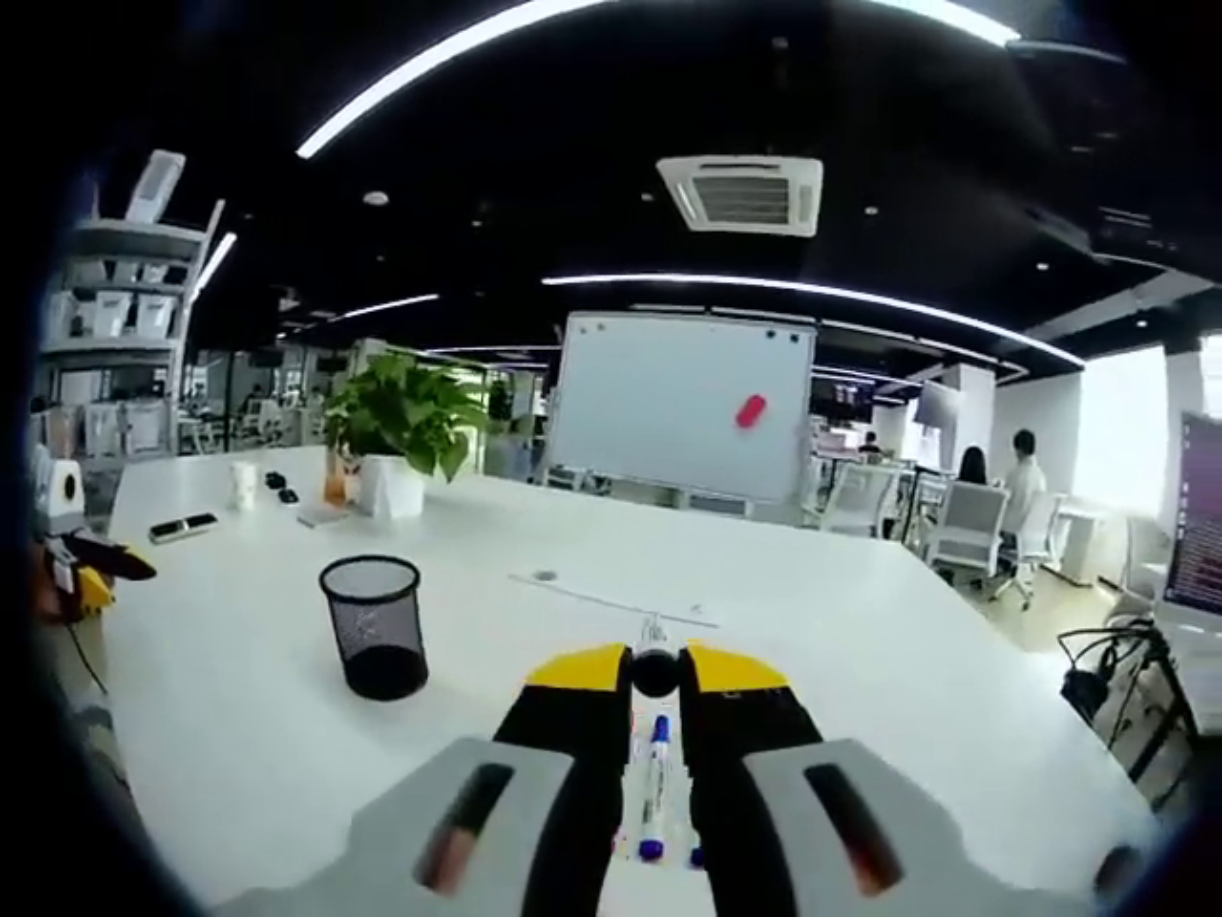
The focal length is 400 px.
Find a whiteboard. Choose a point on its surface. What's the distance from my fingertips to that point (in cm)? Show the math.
Where the fingertips would meet: pixel (671, 631), depth ≈ 12.8 cm
Whiteboard: pixel (652, 392), depth ≈ 136.4 cm
Ahead = object depth - fingertip depth = 136.4 - 12.8 = 123.6 cm
Right of the fingertips ≈ 3.6 cm
Down from the fingertips ≈ -31.2 cm
Distance = sqrt(ahead^2 + right^2 + down^2) = sqrt(123.6^2 + 3.6^2 + (-31.2)^2) = 127.5 cm
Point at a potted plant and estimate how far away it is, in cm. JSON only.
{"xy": [401, 411], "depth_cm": 63.1}
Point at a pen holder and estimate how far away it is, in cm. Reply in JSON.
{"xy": [396, 669], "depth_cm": 24.5}
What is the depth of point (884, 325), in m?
4.34
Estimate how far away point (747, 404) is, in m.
1.26
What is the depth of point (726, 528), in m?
0.93
